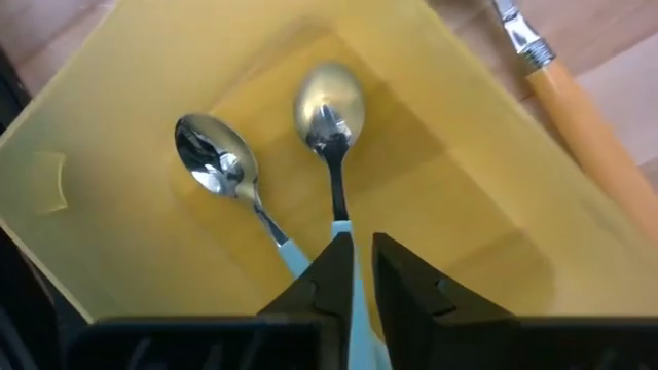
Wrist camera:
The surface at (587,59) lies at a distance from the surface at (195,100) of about 17 centimetres.
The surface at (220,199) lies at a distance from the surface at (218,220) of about 1 centimetre.
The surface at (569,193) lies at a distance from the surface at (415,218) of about 6 centimetres.
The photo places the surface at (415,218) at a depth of 15 centimetres.
